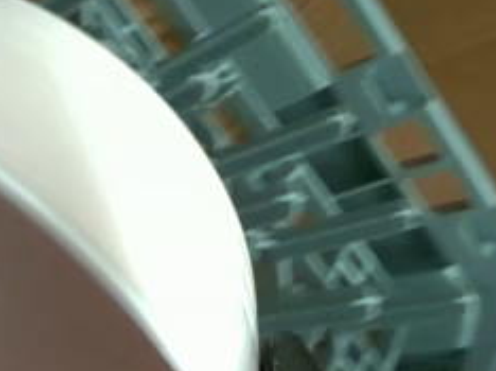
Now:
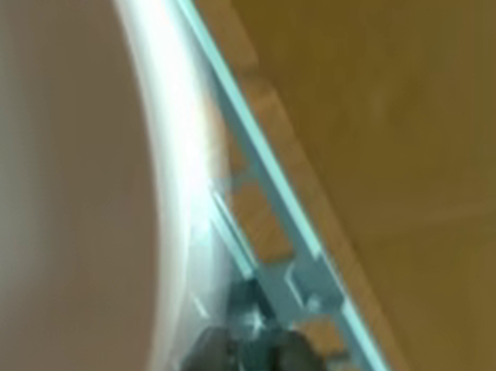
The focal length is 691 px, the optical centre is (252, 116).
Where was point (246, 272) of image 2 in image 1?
[320, 81]
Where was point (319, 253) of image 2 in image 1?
[397, 53]
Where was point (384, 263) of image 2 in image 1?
[449, 85]
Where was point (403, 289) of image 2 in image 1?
[471, 109]
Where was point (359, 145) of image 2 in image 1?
out of view
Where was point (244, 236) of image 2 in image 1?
[315, 45]
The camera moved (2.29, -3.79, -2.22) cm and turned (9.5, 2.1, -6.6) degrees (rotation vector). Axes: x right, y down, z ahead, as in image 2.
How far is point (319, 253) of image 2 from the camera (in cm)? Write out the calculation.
Same point in image 1: (397, 53)
Lens distortion: small
With the camera's turn undone = (397, 53) rotated by (-9.5, -2.1, 6.6) degrees = (370, 183)
Disparity in y = 183 - 253 = -70 px
Pixels from centre = 183 - 116 = 67 px
Depth = (focal length × move down - pixels from centre × move ahead) / disparity = (691 × (-3.79) - 67 × (-2.22)) / (-70) = (-2618.89 - (-148.74)) / (-70) = -2470.15 / (-70) = 35.3 cm
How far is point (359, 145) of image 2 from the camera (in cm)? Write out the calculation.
Same point in image 1: out of view, so can't triangulate
Depth ≈ 52.8 cm
